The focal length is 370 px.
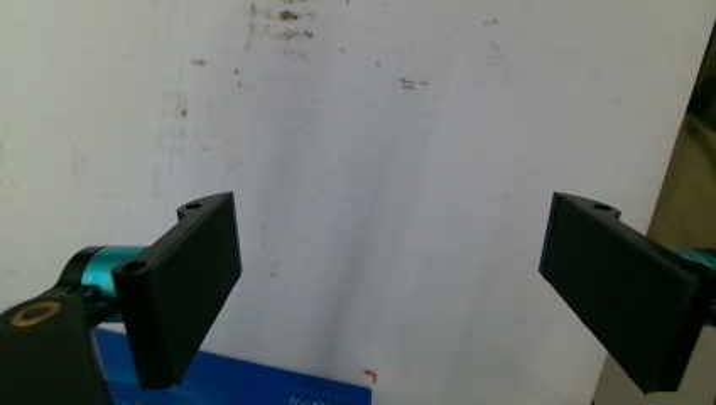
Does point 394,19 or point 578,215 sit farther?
point 394,19

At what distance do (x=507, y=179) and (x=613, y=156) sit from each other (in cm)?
6.4

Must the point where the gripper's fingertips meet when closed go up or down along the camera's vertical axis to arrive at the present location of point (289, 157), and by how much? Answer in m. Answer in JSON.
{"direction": "up", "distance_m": 0.035}

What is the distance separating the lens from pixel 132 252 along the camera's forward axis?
0.077 metres

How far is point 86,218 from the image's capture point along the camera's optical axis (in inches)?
9.29

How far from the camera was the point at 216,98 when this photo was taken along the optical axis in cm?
22.2

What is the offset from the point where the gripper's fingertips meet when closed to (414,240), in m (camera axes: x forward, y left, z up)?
(0.114, -0.025, -0.016)

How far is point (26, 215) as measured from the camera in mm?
238

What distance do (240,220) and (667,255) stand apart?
0.209 metres

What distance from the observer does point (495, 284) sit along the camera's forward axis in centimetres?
22.8

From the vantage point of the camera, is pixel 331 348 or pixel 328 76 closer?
pixel 328 76

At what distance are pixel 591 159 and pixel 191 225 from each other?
0.224 meters

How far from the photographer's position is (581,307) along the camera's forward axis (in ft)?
0.294

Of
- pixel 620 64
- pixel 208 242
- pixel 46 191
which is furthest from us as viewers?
pixel 46 191

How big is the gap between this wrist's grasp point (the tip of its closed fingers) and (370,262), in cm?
12.1

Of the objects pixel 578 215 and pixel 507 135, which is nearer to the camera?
pixel 578 215

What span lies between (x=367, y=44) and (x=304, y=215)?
109mm

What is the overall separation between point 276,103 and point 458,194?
0.123 m

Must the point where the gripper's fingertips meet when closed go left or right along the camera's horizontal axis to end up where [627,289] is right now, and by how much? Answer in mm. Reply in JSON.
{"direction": "right", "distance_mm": 46}

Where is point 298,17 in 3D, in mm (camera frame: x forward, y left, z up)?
(214, 35, 109)

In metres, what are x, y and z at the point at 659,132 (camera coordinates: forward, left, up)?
(0.213, -0.177, 0.041)

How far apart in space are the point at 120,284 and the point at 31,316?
0.045ft

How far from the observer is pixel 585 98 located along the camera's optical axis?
0.213 m

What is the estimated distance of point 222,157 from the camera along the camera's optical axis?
22.7 centimetres

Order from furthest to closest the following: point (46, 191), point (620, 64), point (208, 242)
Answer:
point (46, 191)
point (620, 64)
point (208, 242)

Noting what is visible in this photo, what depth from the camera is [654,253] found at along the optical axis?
0.070 metres

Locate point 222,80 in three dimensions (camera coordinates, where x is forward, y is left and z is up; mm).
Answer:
(221, 82, 74)
